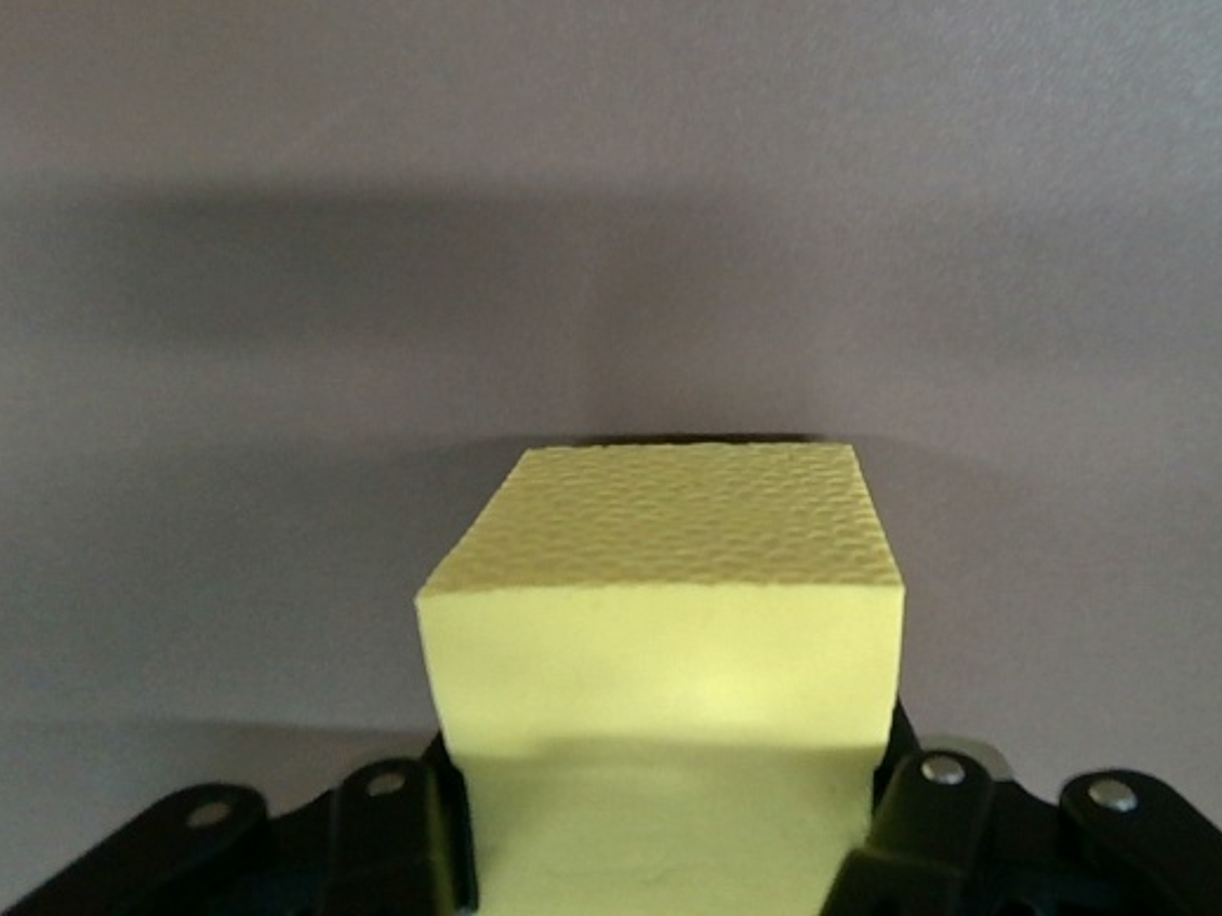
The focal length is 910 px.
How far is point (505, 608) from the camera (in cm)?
11.2
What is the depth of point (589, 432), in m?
0.18
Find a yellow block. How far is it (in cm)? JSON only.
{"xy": [660, 627], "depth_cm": 11.4}
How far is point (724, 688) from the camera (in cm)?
11.6
